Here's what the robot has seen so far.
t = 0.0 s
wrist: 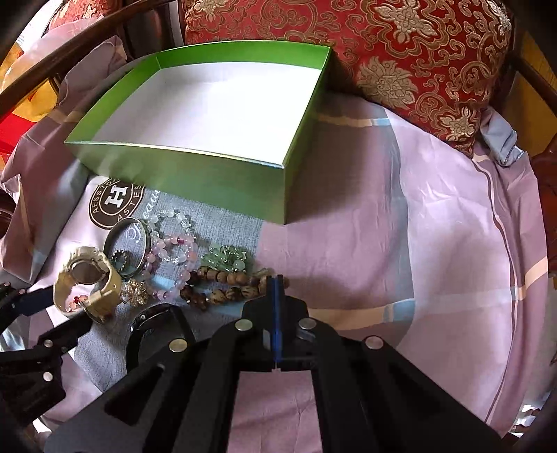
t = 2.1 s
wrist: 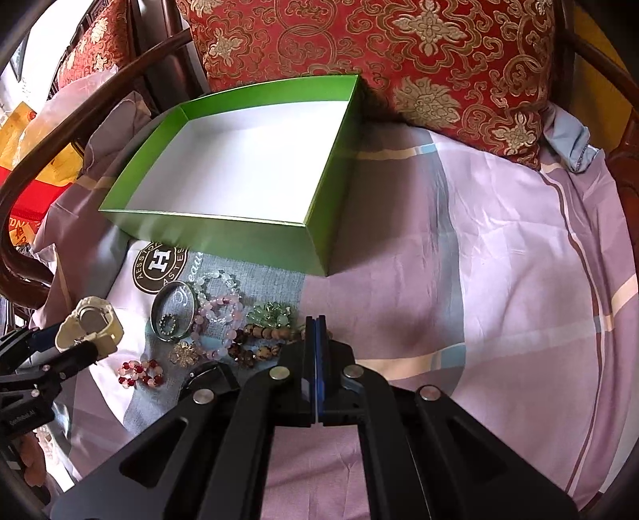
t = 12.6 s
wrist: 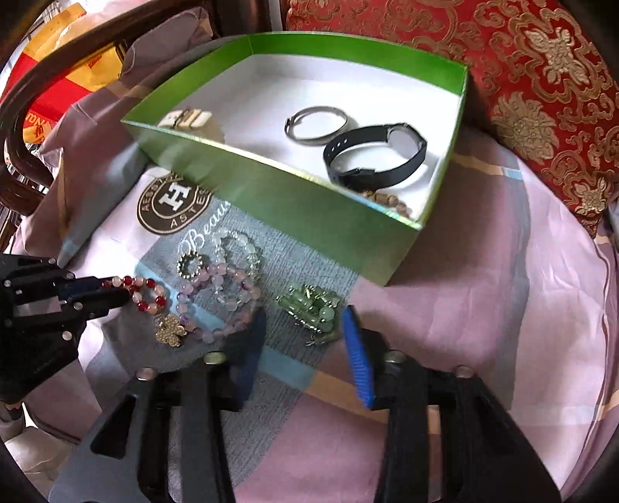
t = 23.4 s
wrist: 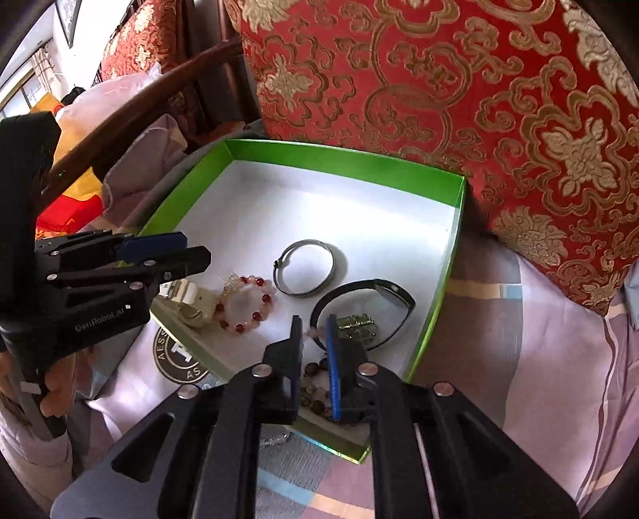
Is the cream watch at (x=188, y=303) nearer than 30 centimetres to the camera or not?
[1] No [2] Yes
2
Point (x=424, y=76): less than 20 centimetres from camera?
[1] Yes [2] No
1
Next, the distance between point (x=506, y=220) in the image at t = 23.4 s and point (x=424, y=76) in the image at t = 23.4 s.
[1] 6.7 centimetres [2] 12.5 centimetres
2
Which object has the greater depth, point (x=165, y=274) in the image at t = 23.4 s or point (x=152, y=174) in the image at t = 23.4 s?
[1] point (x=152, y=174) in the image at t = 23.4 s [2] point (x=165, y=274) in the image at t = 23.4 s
1
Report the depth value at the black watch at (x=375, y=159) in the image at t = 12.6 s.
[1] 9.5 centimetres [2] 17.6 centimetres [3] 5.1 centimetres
2
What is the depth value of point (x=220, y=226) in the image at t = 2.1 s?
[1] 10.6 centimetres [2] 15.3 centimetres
2
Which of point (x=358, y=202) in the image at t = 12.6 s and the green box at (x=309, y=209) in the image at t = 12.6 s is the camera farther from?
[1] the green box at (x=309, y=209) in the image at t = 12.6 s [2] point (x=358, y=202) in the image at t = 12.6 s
1
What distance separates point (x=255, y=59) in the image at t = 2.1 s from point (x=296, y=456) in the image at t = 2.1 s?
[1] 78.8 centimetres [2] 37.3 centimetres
2
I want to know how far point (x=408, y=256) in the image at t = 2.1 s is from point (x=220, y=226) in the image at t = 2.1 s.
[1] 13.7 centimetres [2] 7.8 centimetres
1
